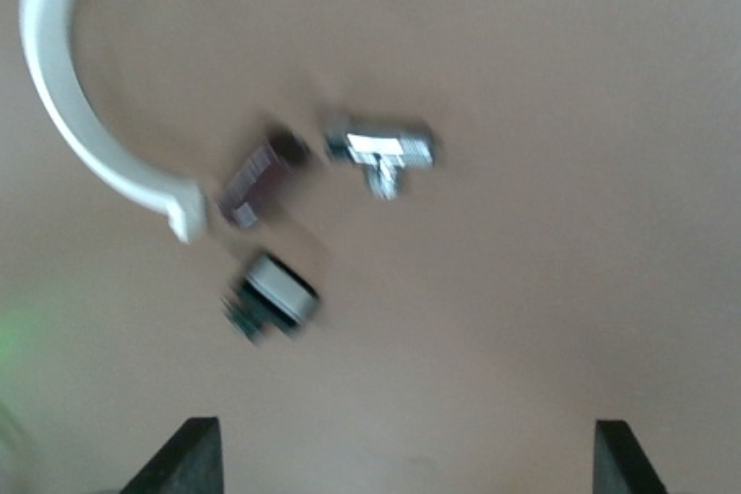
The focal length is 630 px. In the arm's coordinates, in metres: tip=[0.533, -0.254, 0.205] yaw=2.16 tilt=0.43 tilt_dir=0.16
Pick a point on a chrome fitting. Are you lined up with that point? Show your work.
Chrome fitting: at (381, 149)
Going straight down, the gripper lands at: (500, 153)
Gap right in the picture ~ -0.062 m
Gap up in the picture ~ 0.006 m
Picture right, in the arm's axes = (cos(yaw), sin(yaw)) = (cos(2.16), sin(2.16)) = (-0.556, 0.831)
Picture up, in the arm's axes = (-sin(yaw), cos(yaw)) = (-0.831, -0.556)
Move = gap right * picture right + gap up * picture up = -0.062 * (-0.556, 0.831) + 0.006 * (-0.831, -0.556) = (0.029, -0.055) m
Goal = tip + move = (0.533, -0.254) + (0.029, -0.055) = (0.562, -0.309) m
Distance to move = sqrt(0.029**2 + (-0.055)**2) = 0.062 m
Lined up (within 0.02 m)? 0.062 >= 0.02, so no
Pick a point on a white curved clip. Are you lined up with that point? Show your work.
White curved clip: at (51, 59)
Going straight down, the gripper lands at: (500, 153)
Gap right in the picture ~ -0.259 m
Gap up in the picture ~ 0.048 m
Picture right, in the arm's axes = (cos(yaw), sin(yaw)) = (cos(2.16), sin(2.16)) = (-0.556, 0.831)
Picture up, in the arm's axes = (-sin(yaw), cos(yaw)) = (-0.831, -0.556)
Move = gap right * picture right + gap up * picture up = -0.259 * (-0.556, 0.831) + 0.048 * (-0.831, -0.556) = (0.104, -0.242) m
Goal = tip + move = (0.533, -0.254) + (0.104, -0.242) = (0.637, -0.496) m
Distance to move = sqrt(0.104**2 + (-0.242)**2) = 0.263 m
Lined up (within 0.02 m)? 0.263 >= 0.02, so no
